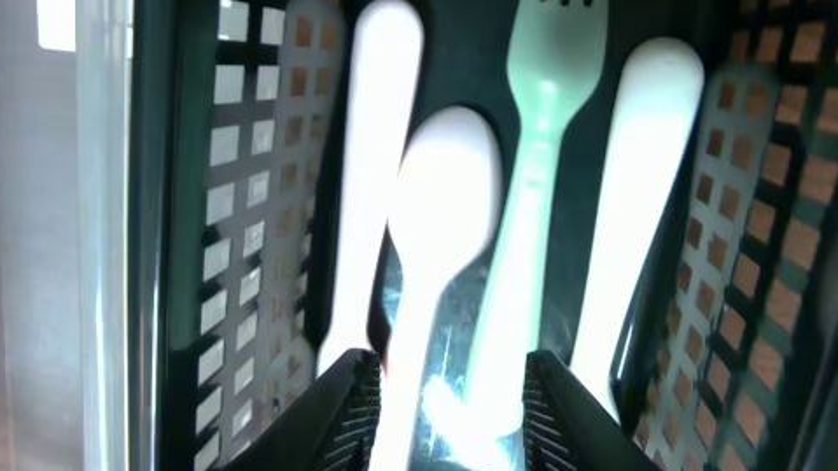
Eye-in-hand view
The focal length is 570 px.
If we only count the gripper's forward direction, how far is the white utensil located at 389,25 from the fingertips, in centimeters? About 9.3 centimeters, forward only.
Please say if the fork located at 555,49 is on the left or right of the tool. It's right for the fork located at 555,49.
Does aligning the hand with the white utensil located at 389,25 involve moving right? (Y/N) N
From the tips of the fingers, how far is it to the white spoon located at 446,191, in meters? Distance is 0.082 meters.
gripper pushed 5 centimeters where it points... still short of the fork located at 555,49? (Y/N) Y
